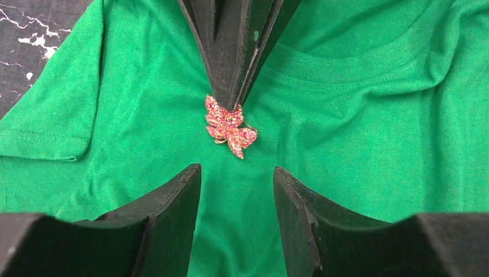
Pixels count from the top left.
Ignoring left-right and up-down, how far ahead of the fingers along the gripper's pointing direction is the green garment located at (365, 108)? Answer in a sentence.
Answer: In the pointing direction, the distance still to close between the jaws and the green garment is 3.9 centimeters.
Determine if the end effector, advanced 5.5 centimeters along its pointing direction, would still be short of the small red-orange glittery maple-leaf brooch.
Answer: No
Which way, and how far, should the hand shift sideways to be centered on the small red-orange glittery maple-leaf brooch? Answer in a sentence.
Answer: Relative to the jaws, the side-to-side position of the small red-orange glittery maple-leaf brooch is 0.7 centimeters to the left.
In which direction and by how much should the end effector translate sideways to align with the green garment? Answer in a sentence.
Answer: To line the gripper up with the green garment, it needs to move 8.6 centimeters to the right.
